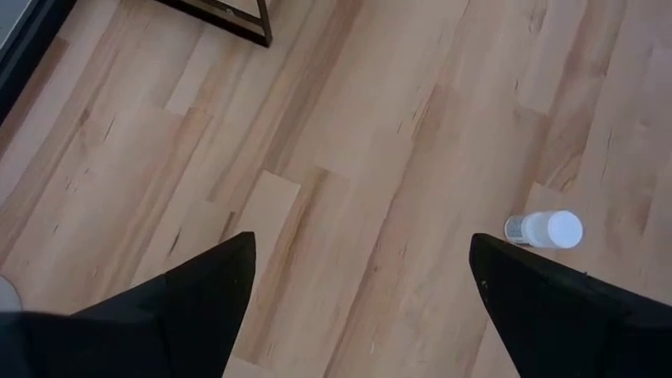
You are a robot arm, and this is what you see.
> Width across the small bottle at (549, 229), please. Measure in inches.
1.3 inches.
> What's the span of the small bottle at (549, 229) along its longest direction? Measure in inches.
2.8 inches.
